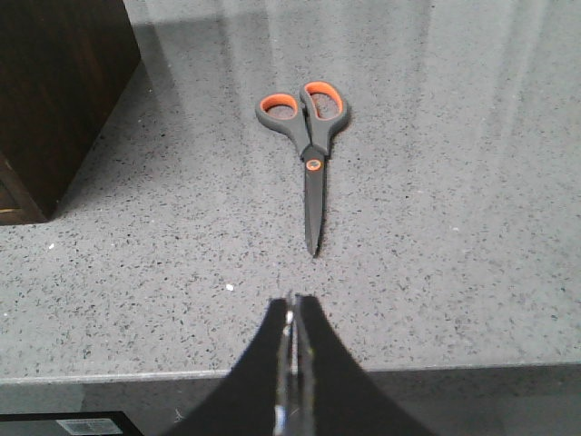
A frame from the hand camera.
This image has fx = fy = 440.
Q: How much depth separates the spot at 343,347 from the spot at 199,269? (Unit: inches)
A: 6.9
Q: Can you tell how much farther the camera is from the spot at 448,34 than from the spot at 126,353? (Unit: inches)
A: 7.8
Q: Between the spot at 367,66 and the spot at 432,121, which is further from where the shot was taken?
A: spot at 367,66
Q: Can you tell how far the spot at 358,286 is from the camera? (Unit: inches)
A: 9.7
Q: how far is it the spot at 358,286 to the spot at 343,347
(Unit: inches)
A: 6.3
